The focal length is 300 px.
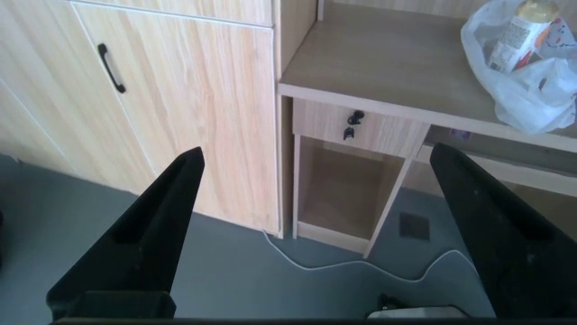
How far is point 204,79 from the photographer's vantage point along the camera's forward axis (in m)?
0.589

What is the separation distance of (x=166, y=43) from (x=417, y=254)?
921 millimetres

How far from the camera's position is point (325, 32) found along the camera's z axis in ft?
2.201

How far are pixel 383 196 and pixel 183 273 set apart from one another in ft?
2.105

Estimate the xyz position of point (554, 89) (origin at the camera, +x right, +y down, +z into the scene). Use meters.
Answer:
(0.379, -0.111, 0.420)

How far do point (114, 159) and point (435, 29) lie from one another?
93.1 centimetres

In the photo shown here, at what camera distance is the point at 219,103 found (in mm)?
621

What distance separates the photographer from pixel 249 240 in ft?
3.241

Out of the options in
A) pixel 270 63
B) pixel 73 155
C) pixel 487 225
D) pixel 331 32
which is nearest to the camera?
pixel 487 225

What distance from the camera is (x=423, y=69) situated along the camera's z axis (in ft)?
1.922

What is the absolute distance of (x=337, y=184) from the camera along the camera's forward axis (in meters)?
1.005

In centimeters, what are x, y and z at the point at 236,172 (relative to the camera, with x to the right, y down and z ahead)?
(-12.6, 1.1, 77.4)

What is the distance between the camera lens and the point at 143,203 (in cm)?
9.2

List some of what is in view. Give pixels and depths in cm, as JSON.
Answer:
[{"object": "bag", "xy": [532, 77], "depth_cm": 43.6}]

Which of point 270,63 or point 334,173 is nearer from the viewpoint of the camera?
point 270,63

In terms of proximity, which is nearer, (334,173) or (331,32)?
(331,32)

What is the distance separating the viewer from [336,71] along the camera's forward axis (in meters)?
0.574

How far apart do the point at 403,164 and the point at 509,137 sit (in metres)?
0.192
